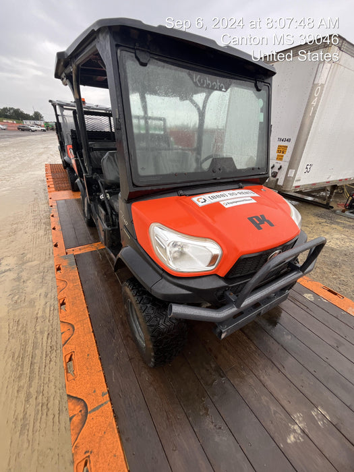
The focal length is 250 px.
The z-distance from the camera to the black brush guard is 1.40m.
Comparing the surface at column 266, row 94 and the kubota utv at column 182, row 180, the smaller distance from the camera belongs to the kubota utv at column 182, row 180.
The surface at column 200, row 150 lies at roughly 1.63m from the camera.
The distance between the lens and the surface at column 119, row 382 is 1.54m.
